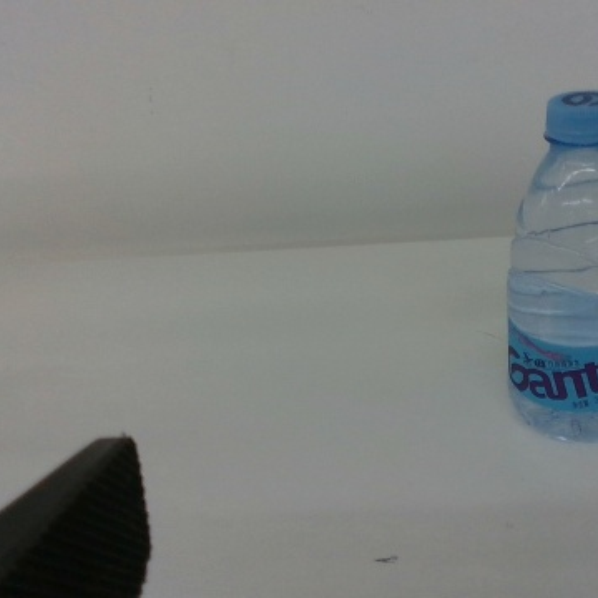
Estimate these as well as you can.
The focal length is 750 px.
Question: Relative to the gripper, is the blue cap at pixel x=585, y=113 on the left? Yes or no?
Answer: no

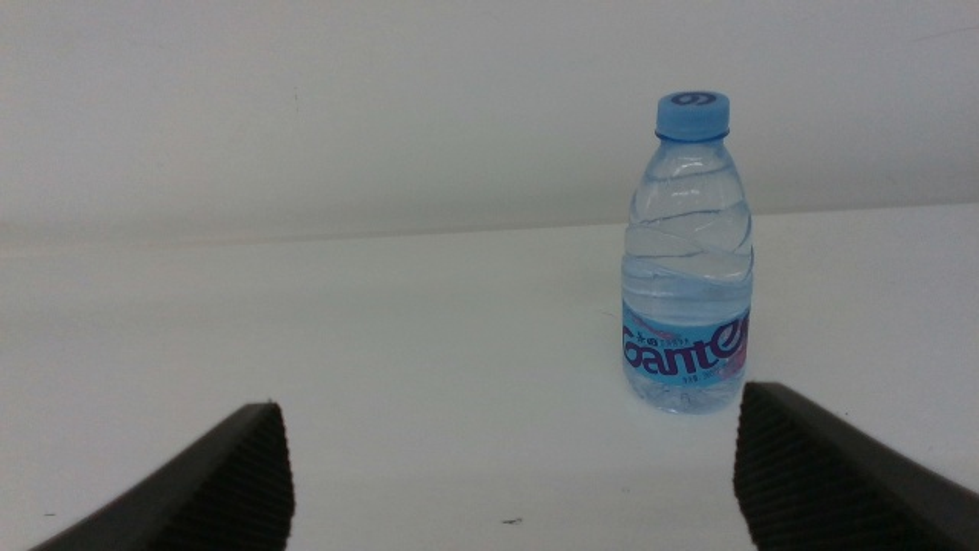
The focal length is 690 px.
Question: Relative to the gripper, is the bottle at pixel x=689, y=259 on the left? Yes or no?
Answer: no

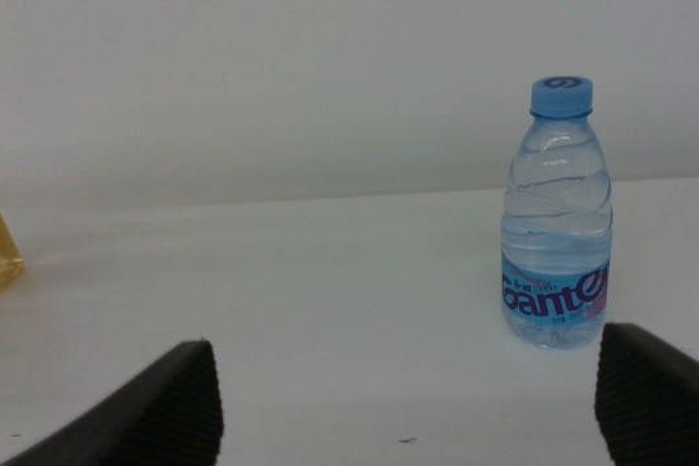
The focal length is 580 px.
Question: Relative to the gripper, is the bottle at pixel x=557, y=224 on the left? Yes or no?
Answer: no

